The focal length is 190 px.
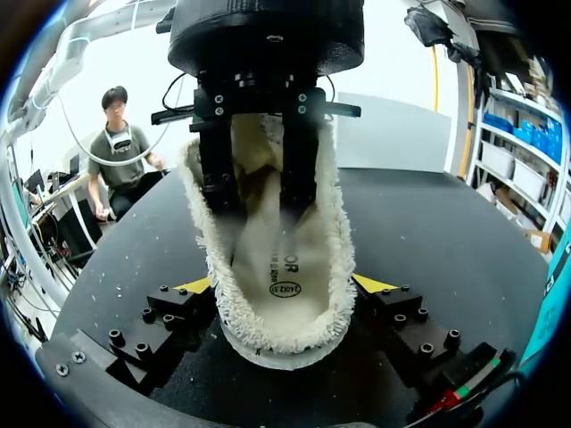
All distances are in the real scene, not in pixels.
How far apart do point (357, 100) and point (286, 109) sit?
0.827 ft

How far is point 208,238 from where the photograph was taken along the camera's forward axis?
0.09 meters

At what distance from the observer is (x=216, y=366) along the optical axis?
7.3 cm

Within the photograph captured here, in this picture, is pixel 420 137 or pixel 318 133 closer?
pixel 318 133

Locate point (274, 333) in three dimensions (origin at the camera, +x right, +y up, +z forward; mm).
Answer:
(-5, -51, 67)

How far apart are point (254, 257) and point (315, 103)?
0.328 feet

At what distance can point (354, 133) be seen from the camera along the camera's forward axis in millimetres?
300

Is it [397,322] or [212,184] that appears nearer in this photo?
[397,322]

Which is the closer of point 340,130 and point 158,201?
point 158,201

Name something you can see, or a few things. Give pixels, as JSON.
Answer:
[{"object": "shoe", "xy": [268, 322]}]

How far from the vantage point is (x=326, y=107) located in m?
0.10

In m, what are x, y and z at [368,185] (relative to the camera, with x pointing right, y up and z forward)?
(0.126, 0.041, 0.269)

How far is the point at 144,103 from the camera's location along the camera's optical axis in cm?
104.4

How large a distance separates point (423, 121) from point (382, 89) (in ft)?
4.49

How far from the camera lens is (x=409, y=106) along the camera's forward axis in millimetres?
261

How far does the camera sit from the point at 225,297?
75mm

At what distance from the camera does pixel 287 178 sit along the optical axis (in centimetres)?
11.8

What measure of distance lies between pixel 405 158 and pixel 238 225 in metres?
0.36
